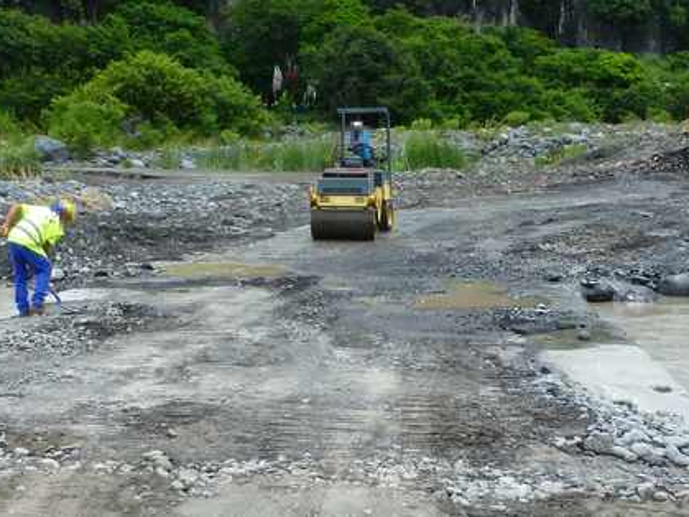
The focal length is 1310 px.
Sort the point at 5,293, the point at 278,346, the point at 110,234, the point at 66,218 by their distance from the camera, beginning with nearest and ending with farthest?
1. the point at 278,346
2. the point at 66,218
3. the point at 5,293
4. the point at 110,234

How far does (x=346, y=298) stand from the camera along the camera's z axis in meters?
12.8

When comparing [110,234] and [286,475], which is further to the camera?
[110,234]

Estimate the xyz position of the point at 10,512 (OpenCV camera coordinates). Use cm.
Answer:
(-156, 119, 604)

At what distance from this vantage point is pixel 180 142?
4150cm

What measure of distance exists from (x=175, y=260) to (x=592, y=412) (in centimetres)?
866

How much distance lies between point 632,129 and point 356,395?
106 ft

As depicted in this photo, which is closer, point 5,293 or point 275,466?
point 275,466

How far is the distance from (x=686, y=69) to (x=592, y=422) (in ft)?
202

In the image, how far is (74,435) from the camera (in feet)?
24.4

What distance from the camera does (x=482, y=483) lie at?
6.73 meters

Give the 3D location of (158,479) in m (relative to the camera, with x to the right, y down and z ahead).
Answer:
(-0.95, 1.13, 6.62)

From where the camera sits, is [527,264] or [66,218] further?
[527,264]

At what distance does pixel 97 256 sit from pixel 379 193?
3.85 meters

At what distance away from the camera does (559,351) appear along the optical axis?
10.3 m

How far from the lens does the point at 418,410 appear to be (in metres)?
8.22

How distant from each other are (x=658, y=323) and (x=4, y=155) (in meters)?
22.7

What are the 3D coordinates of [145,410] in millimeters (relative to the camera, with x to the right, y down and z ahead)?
(-1239, 948, 8078)

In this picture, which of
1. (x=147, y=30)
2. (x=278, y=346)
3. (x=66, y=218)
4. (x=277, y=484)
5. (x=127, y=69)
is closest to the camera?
(x=277, y=484)

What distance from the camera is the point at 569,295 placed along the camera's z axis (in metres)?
13.2

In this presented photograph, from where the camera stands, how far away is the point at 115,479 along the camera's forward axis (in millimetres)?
6599

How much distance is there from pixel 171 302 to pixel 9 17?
140 ft

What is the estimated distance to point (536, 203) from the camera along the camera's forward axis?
72.1ft
